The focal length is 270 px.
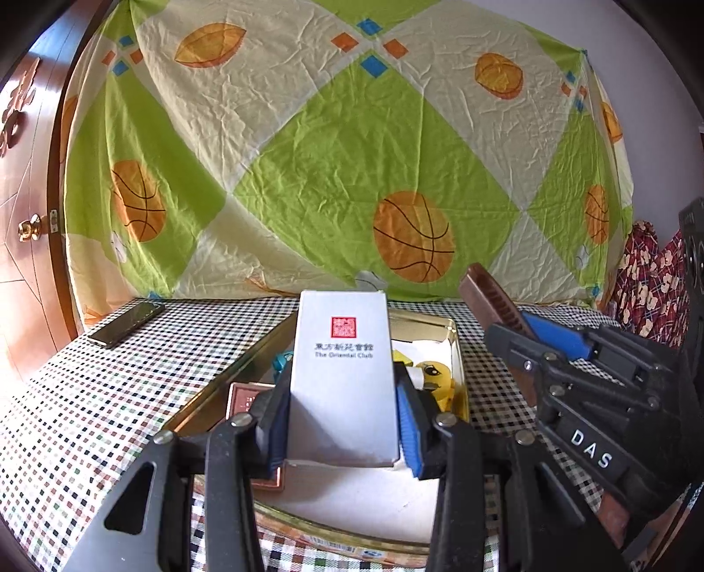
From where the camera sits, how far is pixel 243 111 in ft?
1.091

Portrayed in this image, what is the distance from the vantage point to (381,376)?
0.329 ft

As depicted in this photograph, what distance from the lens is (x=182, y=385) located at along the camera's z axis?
0.247 meters

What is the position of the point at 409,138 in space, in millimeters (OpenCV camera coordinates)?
(107, -266, 375)

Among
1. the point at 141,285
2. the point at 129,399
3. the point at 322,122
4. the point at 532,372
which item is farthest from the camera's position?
the point at 141,285

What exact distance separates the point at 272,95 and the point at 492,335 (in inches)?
17.52

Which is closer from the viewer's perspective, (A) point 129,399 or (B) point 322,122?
(A) point 129,399

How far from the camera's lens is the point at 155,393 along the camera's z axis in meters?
0.226

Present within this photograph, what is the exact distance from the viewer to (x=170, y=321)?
0.382 m

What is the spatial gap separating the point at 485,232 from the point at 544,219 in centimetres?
17.0

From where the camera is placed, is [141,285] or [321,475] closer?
[321,475]

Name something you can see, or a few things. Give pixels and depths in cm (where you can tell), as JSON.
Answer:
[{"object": "yellow toy", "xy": [434, 374], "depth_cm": 23.7}, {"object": "white box", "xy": [343, 374], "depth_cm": 10.0}, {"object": "gold tin", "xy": [456, 352]}]

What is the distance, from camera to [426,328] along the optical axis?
0.341 meters

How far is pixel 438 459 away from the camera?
6.6cm

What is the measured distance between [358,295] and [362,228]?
32.5cm

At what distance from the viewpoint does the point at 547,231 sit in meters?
0.449

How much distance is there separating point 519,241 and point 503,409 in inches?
14.64

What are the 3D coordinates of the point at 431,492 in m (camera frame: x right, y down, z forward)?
(0.062, 0.135, 0.147)
